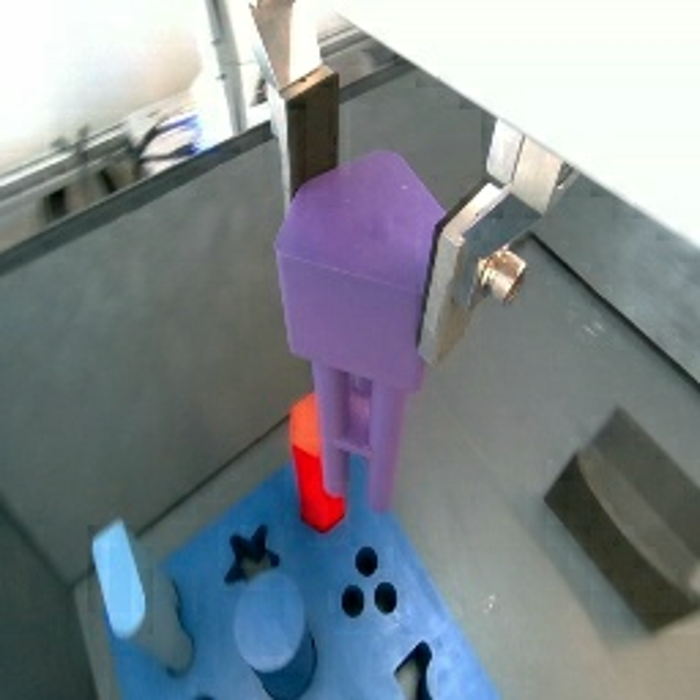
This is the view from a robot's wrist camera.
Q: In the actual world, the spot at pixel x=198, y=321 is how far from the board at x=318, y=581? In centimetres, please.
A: 21.7
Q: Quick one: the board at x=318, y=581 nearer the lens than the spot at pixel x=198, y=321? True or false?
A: true
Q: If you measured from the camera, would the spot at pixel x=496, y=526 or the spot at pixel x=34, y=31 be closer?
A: spot at pixel x=496, y=526
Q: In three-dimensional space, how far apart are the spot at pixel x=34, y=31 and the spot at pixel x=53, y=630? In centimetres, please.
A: 66.5
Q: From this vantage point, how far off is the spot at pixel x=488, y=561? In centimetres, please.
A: 40.2
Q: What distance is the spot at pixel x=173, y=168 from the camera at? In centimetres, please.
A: 40.1
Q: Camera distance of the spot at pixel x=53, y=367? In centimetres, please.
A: 37.2
